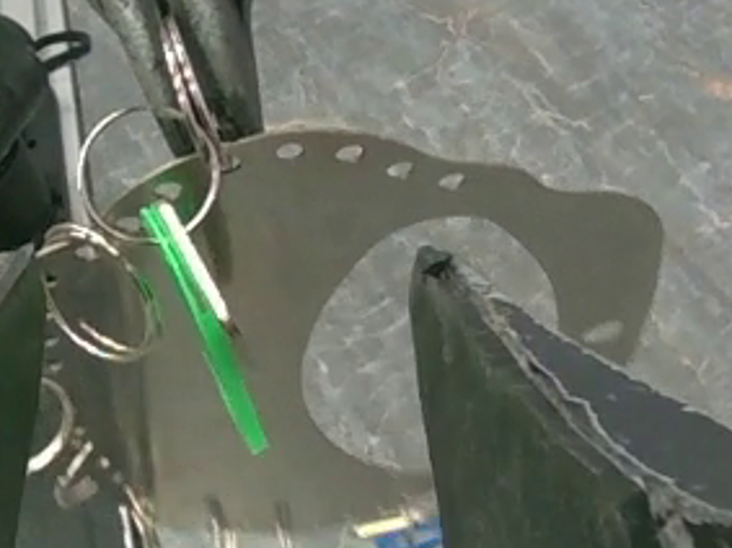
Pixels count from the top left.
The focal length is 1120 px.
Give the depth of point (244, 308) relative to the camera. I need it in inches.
About 6.6 in
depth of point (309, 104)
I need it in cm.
About 61.7 cm
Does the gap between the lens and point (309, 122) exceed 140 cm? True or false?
False
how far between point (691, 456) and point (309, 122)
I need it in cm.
About 53.6 cm
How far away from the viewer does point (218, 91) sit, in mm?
About 152 mm
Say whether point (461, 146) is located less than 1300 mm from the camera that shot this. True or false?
True
